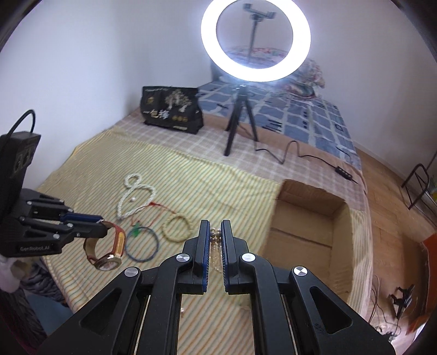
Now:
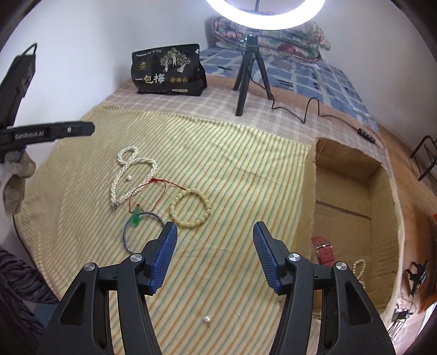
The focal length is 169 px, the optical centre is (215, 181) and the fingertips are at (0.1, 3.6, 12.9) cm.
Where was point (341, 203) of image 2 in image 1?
[303, 233]
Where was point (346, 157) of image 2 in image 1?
[311, 195]
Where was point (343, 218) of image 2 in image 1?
[304, 245]
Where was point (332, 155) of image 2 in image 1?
[298, 193]
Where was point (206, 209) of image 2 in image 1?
[189, 229]
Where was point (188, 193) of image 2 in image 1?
[177, 216]
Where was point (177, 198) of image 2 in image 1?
[169, 219]
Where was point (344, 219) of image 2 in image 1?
[304, 246]
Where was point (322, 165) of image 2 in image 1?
[289, 201]
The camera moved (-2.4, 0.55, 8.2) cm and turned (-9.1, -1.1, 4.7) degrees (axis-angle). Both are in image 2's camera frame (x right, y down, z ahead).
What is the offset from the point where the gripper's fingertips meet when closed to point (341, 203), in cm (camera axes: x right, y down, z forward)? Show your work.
Match in image 1: (303, 233)
Lens distortion: too large to triangulate
Depth by eye ≈ 22.5 cm
Right of the camera ≈ 21.4 cm
Down from the camera ≈ 3.7 cm
From the fingertips = (right, down, depth) - fingertips = (21.4, 3.7, 22.5) - (0.1, 3.6, 12.9) = (21.3, 0.1, 9.6) cm
Between the fingers? no
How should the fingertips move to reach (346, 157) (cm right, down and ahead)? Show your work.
Match in image 1: (311, 195)
Lens distortion: too large to triangulate
Depth by eye ≈ 23.4 cm
Right of the camera ≈ 23.7 cm
Down from the camera ≈ -4.3 cm
From the fingertips = (right, down, depth) - fingertips = (23.7, -4.3, 23.4) - (0.1, 3.6, 12.9) = (23.6, -7.9, 10.5) cm
Between the fingers? no
